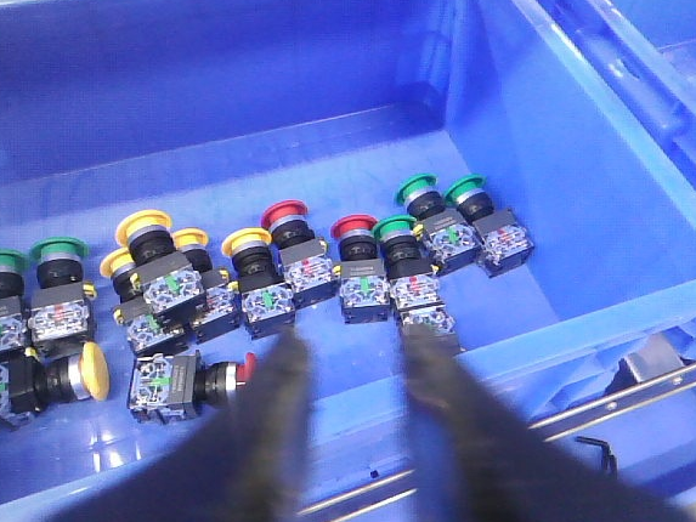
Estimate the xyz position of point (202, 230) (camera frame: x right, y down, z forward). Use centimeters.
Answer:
(-11.6, -2.5, 47.4)

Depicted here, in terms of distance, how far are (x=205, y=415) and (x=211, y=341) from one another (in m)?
0.054

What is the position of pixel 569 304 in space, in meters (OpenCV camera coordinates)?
(0.158, 0.031, 0.428)

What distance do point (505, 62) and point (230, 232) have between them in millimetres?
244

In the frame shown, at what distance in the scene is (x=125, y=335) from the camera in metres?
0.418

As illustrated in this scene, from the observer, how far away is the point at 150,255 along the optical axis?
39.8cm

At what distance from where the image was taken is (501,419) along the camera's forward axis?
8.1 centimetres

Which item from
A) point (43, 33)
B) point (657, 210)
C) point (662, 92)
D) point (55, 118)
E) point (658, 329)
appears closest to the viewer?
point (658, 329)

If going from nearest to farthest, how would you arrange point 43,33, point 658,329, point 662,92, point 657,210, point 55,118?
point 658,329
point 657,210
point 662,92
point 43,33
point 55,118

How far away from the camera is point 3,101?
418mm

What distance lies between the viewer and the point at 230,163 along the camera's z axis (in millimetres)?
509

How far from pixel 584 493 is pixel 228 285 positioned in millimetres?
374

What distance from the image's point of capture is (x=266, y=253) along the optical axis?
43.6 cm

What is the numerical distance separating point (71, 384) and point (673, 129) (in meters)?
0.400

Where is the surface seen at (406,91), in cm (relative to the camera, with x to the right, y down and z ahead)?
(5.4, -15.8, 54.6)

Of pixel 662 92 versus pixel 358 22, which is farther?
pixel 358 22

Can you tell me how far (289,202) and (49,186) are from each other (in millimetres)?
200

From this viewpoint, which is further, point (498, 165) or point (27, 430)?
point (498, 165)

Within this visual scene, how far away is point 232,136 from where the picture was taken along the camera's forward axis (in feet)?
1.702

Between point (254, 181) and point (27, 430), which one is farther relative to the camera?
point (254, 181)

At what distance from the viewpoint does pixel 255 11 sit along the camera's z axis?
16.65 inches

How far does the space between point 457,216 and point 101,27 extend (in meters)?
0.283

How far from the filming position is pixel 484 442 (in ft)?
0.236
